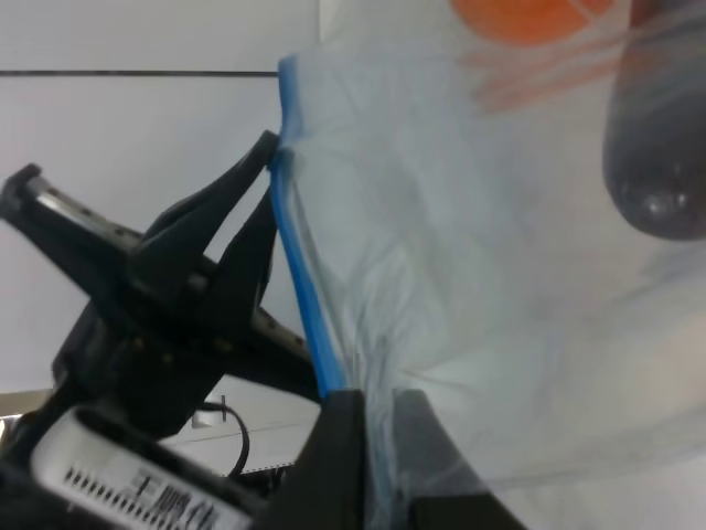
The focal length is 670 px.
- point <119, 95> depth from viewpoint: 0.524 metres
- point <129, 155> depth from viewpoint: 0.542 metres
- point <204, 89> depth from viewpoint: 0.531 metres
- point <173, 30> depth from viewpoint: 0.514 metres
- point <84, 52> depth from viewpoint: 0.514 metres
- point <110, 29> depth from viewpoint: 0.510 metres
